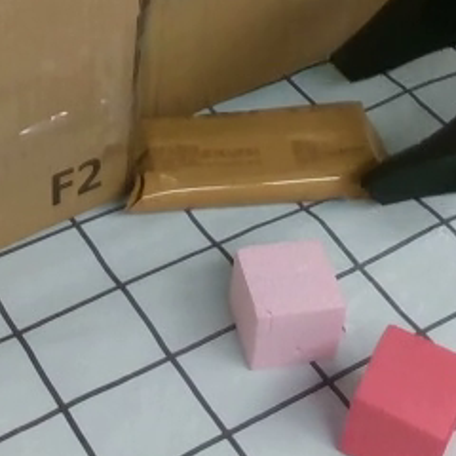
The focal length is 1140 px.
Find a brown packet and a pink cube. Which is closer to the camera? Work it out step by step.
Brown packet: at (291, 152), depth: about 52.8 cm
Pink cube: at (287, 301), depth: about 43.6 cm
Depths: 43.6 < 52.8
Closer: pink cube
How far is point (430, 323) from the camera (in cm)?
47.3
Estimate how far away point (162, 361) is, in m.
0.455
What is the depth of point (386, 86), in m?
0.588
